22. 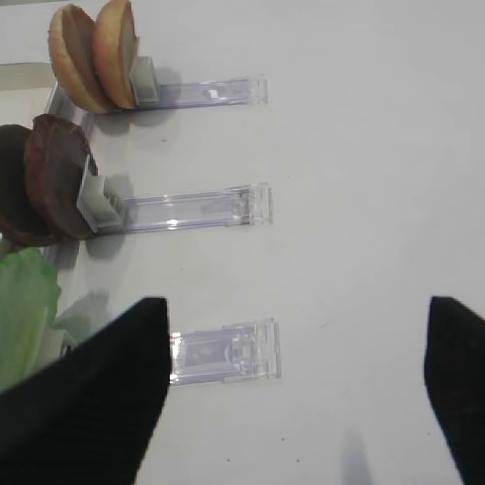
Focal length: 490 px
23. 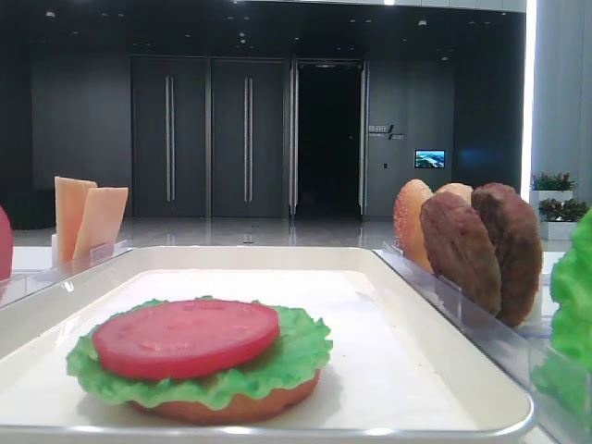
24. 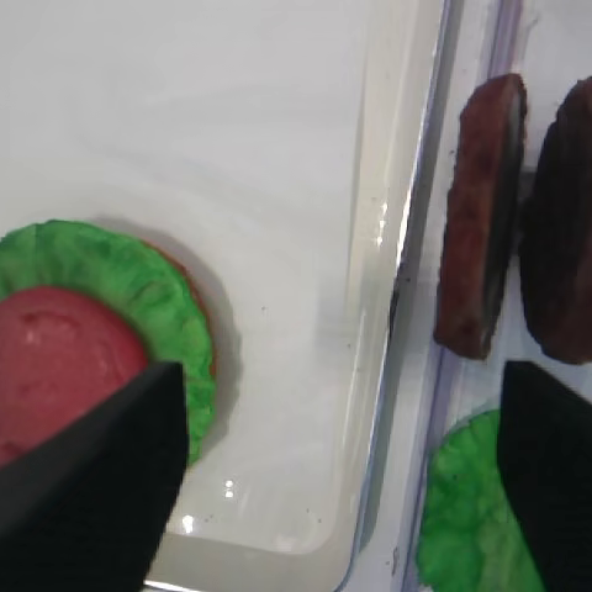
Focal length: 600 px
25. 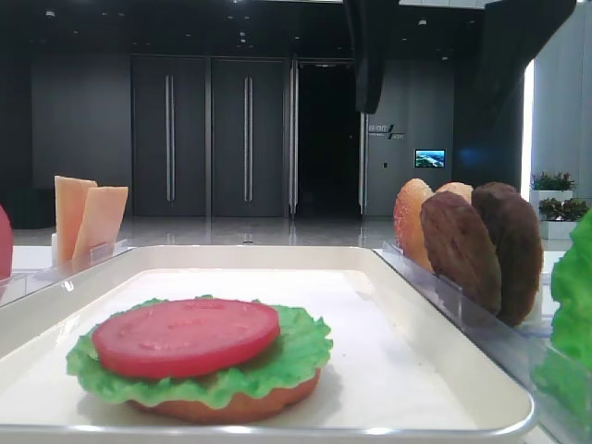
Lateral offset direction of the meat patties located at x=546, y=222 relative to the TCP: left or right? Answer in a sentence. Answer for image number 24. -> I'm going with right.
